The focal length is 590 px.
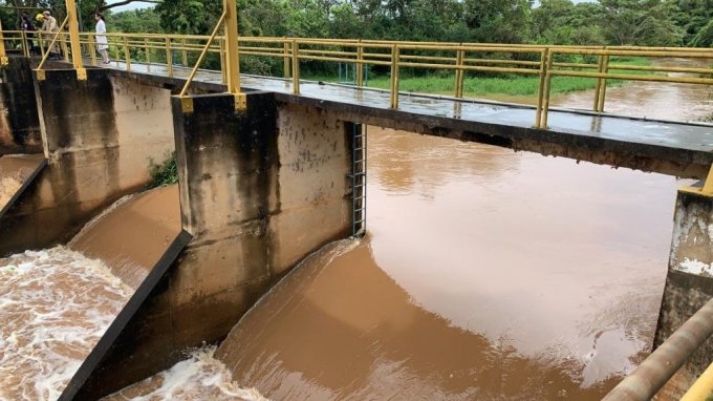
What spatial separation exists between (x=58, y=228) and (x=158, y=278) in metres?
6.89

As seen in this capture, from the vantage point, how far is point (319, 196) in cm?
1025

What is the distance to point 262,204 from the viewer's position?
9.45 meters

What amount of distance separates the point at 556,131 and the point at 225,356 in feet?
19.6

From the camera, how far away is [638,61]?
1697 inches

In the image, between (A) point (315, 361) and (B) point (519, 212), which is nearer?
(A) point (315, 361)

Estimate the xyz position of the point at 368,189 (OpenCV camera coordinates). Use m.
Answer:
(0.30, -0.28, 14.91)

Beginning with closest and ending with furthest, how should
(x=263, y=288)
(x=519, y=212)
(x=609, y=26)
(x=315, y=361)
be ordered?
(x=315, y=361), (x=263, y=288), (x=519, y=212), (x=609, y=26)

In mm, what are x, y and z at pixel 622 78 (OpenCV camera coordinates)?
(2350, -1080, 5250)

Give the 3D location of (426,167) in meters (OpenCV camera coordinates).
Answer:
(2.03, -0.96, 17.25)

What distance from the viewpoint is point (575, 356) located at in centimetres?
766

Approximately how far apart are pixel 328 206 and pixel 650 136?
5.77 m

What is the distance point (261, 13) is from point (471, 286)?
92.2 feet

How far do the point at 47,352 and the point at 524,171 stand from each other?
1242 centimetres

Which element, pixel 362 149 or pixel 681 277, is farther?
pixel 362 149

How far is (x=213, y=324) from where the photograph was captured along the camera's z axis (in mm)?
9359

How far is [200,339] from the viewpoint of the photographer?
9.27 metres

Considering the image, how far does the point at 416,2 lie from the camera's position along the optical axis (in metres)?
37.6

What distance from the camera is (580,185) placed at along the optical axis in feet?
50.0

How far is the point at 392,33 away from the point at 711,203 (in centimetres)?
3511

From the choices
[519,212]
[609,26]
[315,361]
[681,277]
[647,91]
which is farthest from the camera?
[609,26]

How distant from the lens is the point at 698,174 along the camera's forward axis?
527 centimetres
